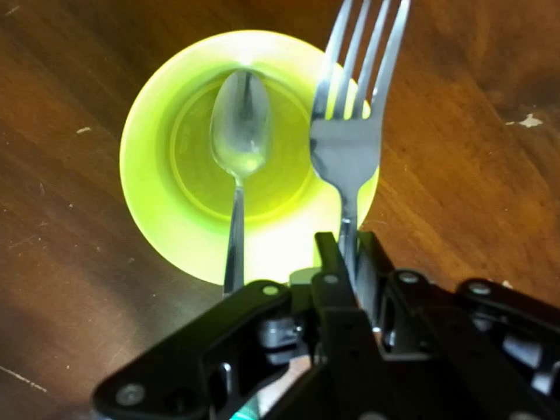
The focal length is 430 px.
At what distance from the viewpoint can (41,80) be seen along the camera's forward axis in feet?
0.689

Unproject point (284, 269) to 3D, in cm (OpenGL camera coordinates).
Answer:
(0.3, -3.3, -23.7)

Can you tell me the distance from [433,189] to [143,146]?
174 millimetres

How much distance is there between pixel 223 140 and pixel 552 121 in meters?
0.202

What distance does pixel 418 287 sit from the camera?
0.124 meters

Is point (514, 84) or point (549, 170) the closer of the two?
point (514, 84)

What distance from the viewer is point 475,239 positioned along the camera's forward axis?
0.285m

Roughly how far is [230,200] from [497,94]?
168 mm

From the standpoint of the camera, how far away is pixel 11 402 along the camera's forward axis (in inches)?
10.34

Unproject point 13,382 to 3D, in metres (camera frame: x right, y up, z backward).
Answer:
(-0.164, -0.107, -0.259)

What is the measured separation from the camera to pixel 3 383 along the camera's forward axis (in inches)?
10.15

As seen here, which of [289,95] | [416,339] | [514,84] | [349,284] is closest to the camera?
[416,339]

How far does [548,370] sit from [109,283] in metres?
0.220

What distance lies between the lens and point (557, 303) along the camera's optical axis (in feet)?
1.036

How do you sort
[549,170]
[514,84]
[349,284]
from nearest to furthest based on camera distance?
[349,284] → [514,84] → [549,170]

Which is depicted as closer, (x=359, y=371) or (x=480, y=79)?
(x=359, y=371)

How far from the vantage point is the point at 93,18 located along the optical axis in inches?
8.10

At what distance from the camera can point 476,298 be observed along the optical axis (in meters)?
0.117

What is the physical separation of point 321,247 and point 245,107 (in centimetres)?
10.1

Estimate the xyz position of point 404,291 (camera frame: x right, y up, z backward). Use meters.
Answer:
(0.035, -0.023, -0.122)

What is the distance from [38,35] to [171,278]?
14.5 cm

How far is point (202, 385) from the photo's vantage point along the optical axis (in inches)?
3.41

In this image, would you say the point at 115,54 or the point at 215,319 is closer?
the point at 215,319
